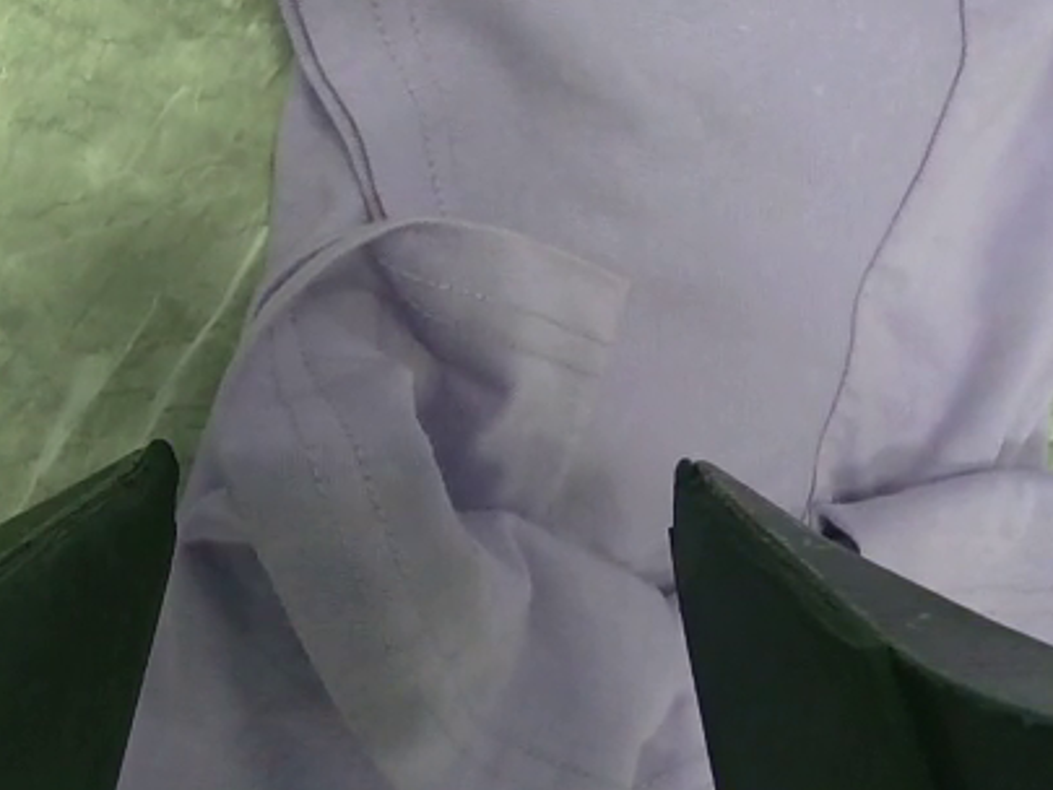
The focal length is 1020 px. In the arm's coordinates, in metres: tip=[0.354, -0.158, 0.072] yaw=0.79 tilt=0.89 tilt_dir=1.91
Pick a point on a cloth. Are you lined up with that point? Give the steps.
Cloth: pixel (716, 40)
Going straight down, the gripper lands at: (343, 440)
Offset right in the picture ≈ 0.089 m
Offset up in the picture ≈ 0.079 m
Picture right, in the arm's axes = (cos(yaw), sin(yaw)) = (cos(0.79), sin(0.79)) = (0.704, 0.710)
Picture up, in the arm's axes = (-sin(yaw), cos(yaw)) = (-0.710, 0.704)
Move = offset right · picture right + offset up · picture up = 0.089 · (0.704, 0.710) + 0.079 · (-0.710, 0.704) = (0.007, 0.119) m
Goal = tip + move = (0.354, -0.158) + (0.007, 0.119) = (0.361, -0.039) m
Length of the move = √(0.007² + 0.119²) = 0.119 m
Lined up (within 0.02 m)? 0.119 ≥ 0.02, so no
